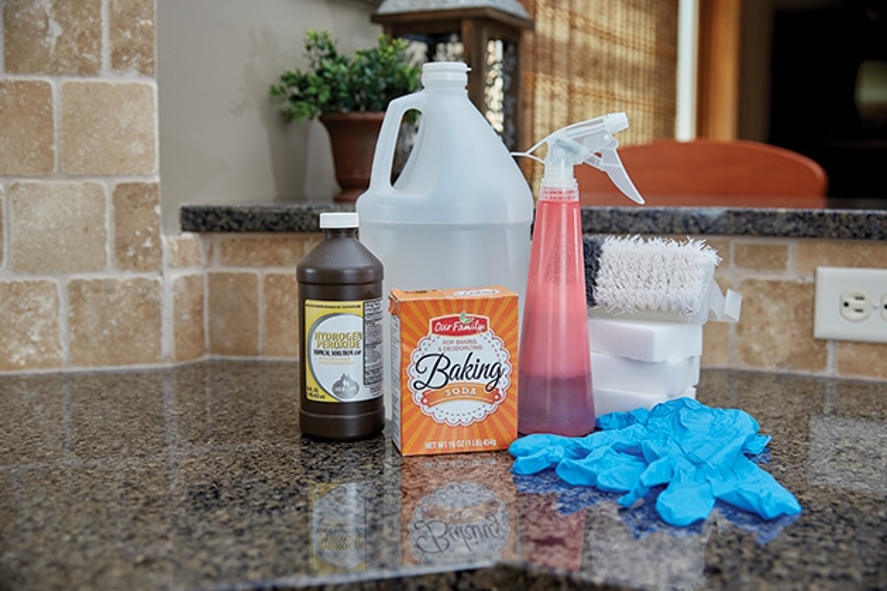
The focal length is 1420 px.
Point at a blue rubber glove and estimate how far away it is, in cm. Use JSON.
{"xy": [667, 460], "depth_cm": 102.6}
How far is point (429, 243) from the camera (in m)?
1.16
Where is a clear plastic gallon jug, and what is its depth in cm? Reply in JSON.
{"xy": [447, 198], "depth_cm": 114.5}
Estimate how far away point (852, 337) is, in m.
1.39
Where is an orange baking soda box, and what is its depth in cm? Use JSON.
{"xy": [454, 370], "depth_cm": 108.2}
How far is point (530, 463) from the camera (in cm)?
105.6
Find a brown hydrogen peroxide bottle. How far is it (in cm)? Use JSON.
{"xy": [341, 336], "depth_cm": 108.7}
